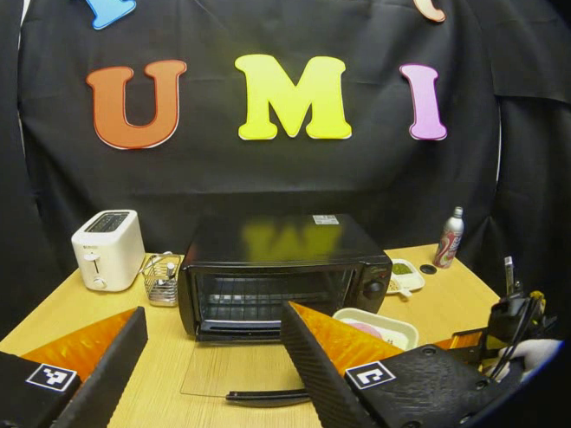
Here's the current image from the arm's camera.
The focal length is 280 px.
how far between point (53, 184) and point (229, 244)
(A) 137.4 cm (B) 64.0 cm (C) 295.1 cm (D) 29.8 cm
(B)
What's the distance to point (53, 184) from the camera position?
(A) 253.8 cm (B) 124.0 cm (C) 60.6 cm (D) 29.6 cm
(C)
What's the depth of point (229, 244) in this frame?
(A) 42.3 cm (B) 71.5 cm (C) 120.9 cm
(A)
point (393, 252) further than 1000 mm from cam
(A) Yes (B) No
(B)
